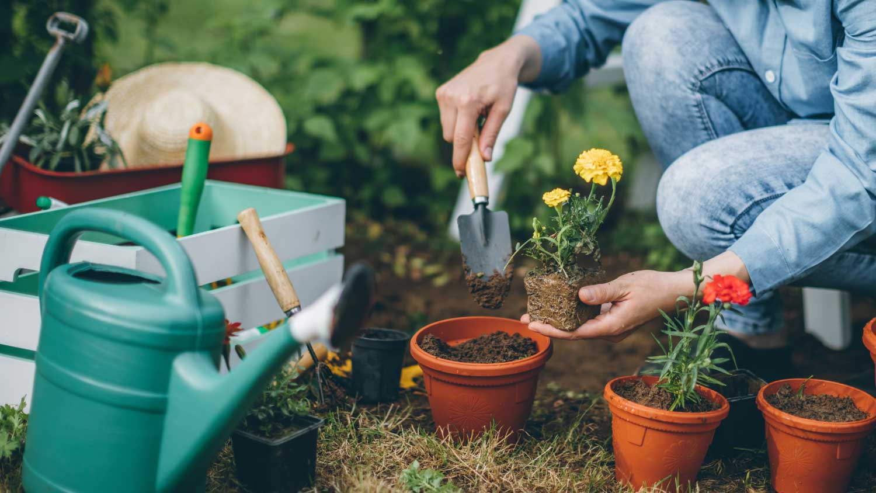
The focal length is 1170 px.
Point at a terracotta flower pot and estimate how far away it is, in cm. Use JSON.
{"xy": [479, 382], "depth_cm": 153.7}
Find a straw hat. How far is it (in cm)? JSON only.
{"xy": [188, 103], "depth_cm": 200.7}
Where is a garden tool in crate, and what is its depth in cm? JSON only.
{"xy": [278, 279], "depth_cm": 159.7}
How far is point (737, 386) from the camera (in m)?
1.62
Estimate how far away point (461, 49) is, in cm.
267.1
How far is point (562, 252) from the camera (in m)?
1.53
